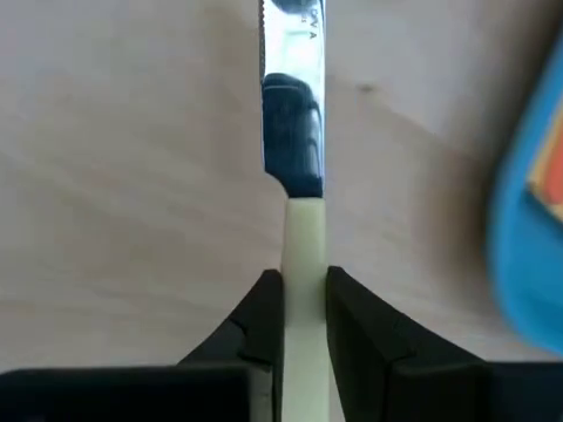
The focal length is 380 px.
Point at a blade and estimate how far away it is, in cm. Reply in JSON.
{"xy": [292, 18], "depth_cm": 9.2}
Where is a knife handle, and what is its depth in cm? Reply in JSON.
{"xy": [303, 256], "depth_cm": 10.0}
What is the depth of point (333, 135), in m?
0.15
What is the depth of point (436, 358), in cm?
5.9
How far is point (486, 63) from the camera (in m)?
0.17
